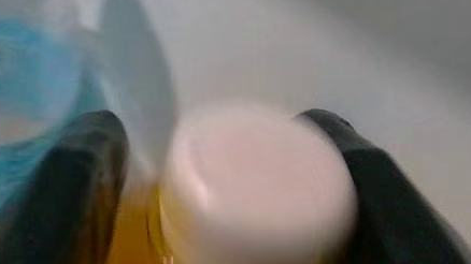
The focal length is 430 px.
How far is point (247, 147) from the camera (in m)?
0.070
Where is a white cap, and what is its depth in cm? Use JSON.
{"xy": [257, 203], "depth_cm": 6.3}
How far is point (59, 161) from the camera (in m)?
0.069
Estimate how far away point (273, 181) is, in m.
0.065
